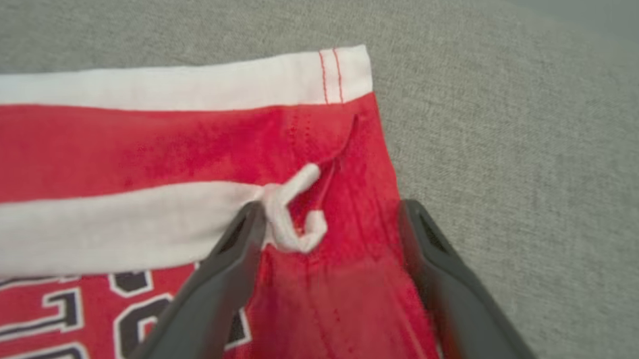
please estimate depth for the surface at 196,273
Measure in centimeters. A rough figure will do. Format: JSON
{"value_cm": 8}
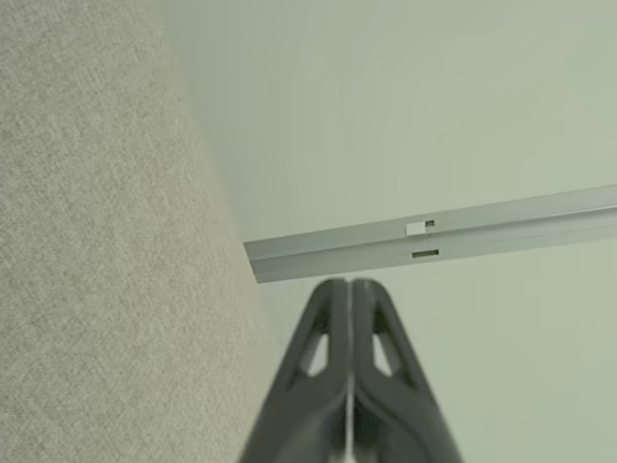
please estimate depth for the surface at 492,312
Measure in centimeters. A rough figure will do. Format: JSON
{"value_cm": 80}
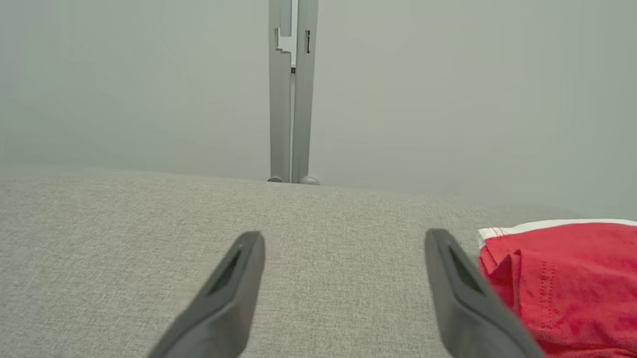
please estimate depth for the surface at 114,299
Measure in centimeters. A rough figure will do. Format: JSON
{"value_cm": 27}
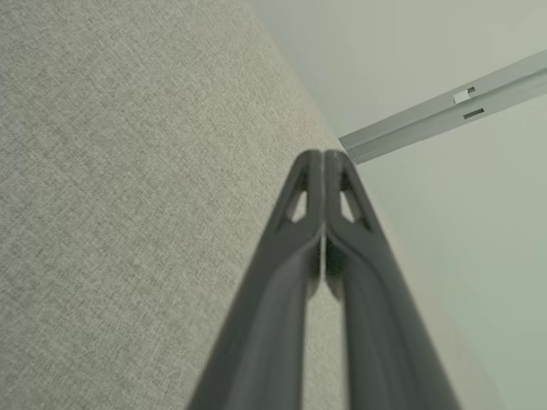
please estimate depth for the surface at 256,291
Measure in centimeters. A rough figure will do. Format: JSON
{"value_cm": 7}
